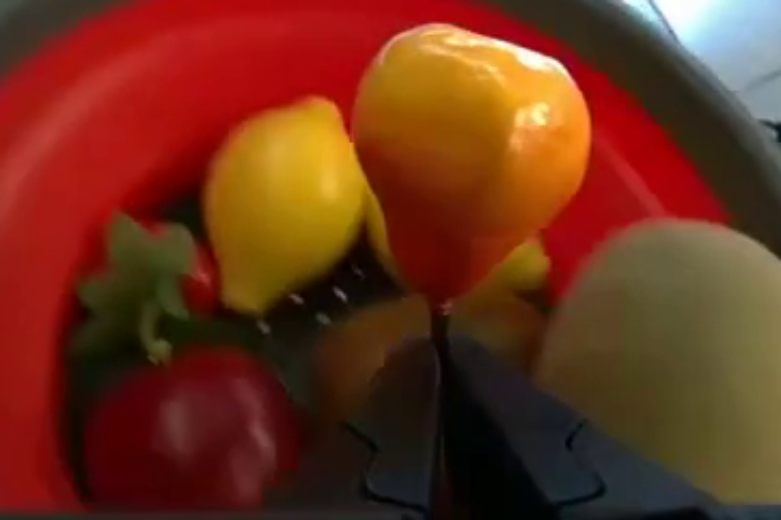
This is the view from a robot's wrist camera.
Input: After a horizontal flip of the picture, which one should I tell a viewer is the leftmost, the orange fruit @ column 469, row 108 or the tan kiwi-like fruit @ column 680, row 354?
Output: The tan kiwi-like fruit.
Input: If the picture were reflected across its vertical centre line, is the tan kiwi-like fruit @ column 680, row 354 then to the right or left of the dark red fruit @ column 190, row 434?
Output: Left.
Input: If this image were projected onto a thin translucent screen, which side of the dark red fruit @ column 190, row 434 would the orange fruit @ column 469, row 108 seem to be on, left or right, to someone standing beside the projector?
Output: Right.
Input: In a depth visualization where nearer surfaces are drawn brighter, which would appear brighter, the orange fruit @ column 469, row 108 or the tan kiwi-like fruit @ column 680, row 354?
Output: The orange fruit.
